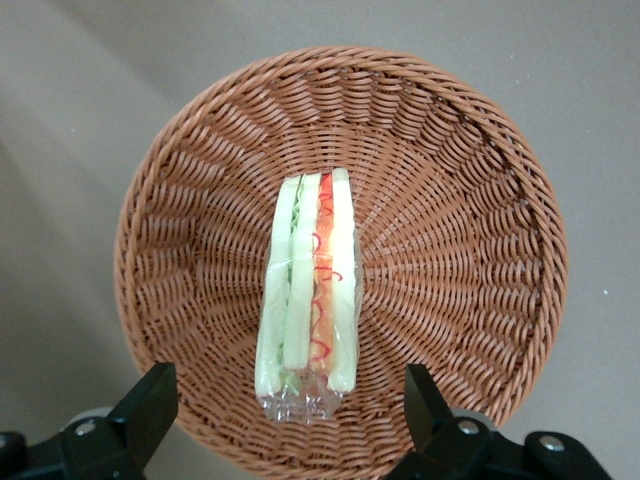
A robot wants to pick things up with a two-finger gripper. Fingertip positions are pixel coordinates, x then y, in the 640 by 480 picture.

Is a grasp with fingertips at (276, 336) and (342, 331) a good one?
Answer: No

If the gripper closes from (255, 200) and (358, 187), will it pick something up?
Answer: No

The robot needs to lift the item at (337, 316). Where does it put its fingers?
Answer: [[244, 326], [374, 316]]

